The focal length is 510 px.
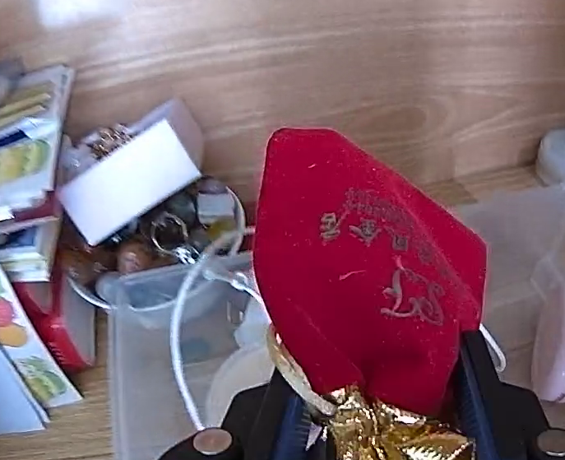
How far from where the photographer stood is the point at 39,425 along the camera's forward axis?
25.1 cm

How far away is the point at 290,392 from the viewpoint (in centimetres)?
9.3

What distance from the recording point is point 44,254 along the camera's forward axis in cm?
21.8

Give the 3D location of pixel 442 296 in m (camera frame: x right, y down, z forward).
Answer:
(0.034, 0.014, 0.104)

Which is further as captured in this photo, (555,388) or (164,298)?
(164,298)

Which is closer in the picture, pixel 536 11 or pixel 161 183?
pixel 161 183

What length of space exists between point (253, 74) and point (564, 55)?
236 mm

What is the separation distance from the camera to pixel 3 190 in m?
0.190

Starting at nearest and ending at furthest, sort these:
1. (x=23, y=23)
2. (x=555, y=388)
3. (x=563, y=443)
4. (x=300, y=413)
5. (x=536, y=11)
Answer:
(x=563, y=443), (x=300, y=413), (x=555, y=388), (x=23, y=23), (x=536, y=11)

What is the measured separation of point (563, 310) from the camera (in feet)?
0.676

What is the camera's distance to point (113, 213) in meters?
0.247

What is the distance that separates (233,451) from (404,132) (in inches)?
11.96

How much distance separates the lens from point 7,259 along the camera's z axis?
0.211m

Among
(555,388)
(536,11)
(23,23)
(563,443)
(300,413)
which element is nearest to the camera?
(563,443)

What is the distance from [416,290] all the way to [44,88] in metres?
0.222

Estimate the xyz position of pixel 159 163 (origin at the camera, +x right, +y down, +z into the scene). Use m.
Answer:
(-0.060, -0.032, 0.239)

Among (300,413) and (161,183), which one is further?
(161,183)

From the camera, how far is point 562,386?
0.653 ft

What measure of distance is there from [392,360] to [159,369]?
19.7 centimetres

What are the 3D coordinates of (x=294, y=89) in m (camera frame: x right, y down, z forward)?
(0.006, -0.088, 0.308)

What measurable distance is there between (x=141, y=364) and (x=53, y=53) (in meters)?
0.177

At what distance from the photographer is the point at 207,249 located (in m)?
0.268

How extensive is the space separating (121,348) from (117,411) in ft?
0.102
